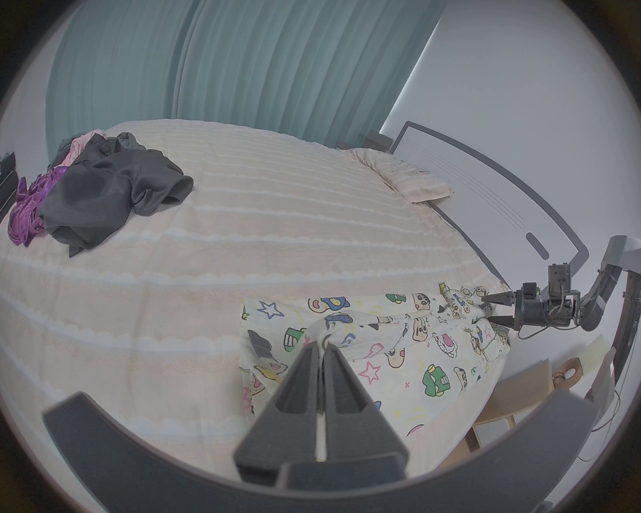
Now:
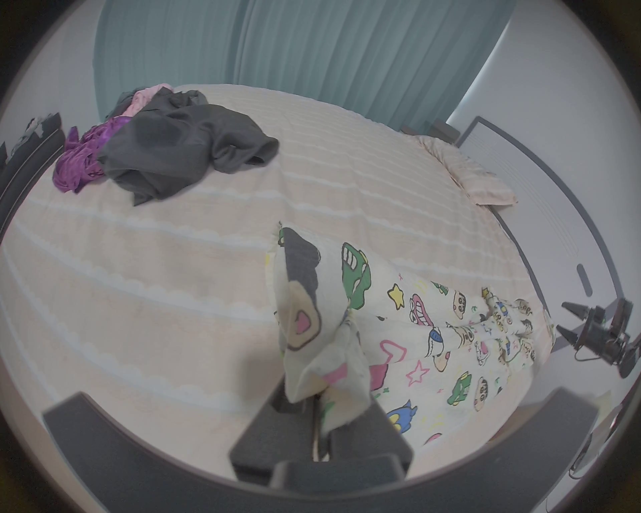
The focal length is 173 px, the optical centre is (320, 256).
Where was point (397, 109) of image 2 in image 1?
[331, 127]
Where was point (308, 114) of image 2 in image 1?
[237, 144]
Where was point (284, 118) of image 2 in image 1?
[211, 151]
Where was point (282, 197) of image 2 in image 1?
[192, 232]
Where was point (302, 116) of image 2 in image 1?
[230, 146]
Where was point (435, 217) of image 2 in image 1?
[362, 224]
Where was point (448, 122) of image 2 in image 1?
[381, 132]
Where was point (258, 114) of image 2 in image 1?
[185, 150]
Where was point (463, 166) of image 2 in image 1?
[396, 170]
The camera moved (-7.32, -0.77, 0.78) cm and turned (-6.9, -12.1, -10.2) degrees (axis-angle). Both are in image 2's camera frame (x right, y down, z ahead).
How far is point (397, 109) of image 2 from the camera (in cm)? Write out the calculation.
Match in image 1: (331, 127)
Lens distortion: too large to triangulate
Depth ≈ 108.3 cm
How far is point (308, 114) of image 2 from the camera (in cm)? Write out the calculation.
Match in image 1: (237, 144)
Lens distortion: too large to triangulate
Depth ≈ 54.3 cm
